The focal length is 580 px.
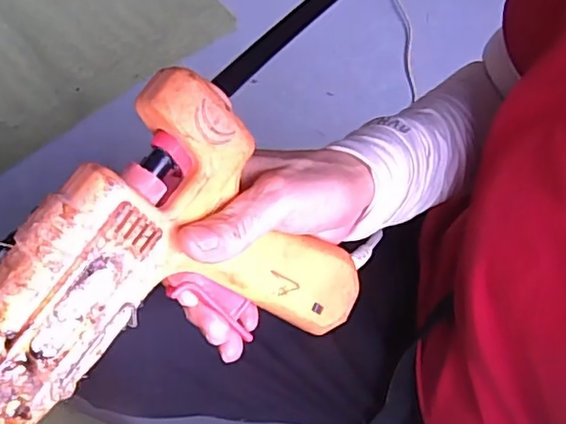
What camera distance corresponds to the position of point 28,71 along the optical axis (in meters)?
0.994

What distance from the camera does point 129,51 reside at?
0.998 m

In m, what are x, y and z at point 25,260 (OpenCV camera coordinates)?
(-0.095, 0.018, 0.211)

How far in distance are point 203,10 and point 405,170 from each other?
823 millimetres

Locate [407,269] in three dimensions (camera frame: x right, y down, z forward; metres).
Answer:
(0.108, 0.052, 0.521)

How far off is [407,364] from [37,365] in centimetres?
26.8

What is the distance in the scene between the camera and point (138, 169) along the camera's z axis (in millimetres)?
237

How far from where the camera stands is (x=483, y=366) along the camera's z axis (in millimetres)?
341

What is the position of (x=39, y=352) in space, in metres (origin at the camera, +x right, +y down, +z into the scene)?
(-0.091, 0.052, 0.212)

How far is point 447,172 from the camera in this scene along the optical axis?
365 millimetres

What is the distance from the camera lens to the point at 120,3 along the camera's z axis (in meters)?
1.042

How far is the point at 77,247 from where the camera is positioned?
0.706ft

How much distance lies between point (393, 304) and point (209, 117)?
31.0cm

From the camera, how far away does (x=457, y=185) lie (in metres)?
0.378

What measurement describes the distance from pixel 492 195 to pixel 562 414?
12.3 cm

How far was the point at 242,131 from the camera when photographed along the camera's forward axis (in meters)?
0.250

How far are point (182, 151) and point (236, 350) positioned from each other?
101mm
